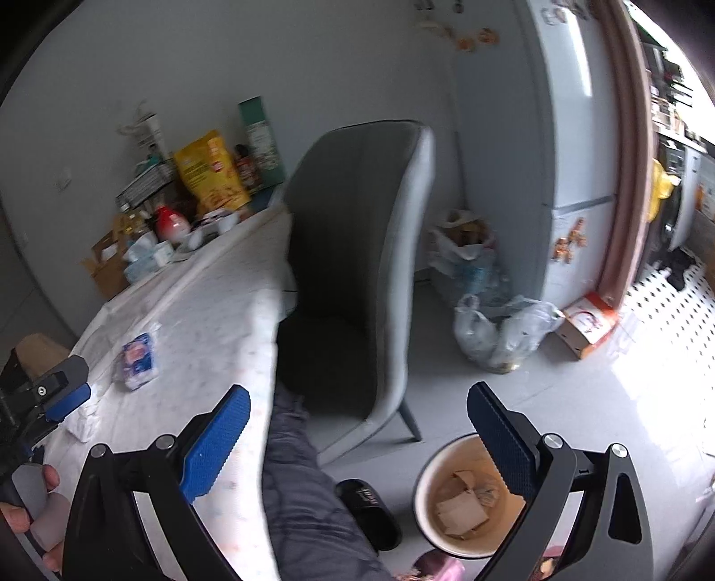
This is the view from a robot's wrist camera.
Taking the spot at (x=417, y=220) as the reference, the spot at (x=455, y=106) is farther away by 515 mm.
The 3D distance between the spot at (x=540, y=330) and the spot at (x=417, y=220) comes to 734 mm.
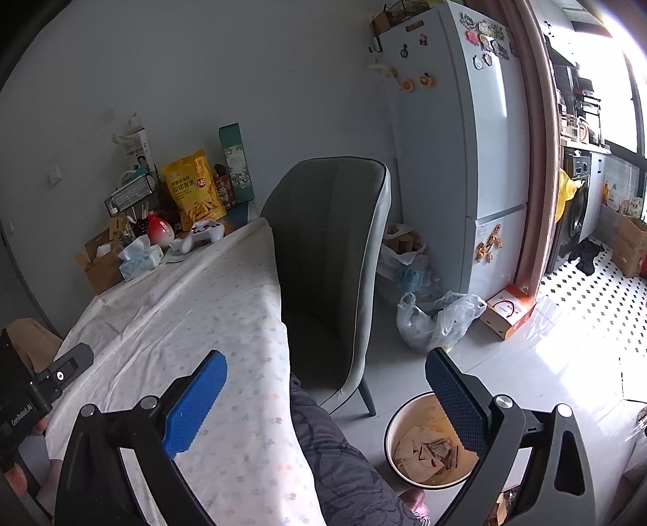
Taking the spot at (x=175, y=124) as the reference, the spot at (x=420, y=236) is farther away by 361 mm.
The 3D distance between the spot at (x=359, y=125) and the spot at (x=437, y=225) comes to 596 mm.
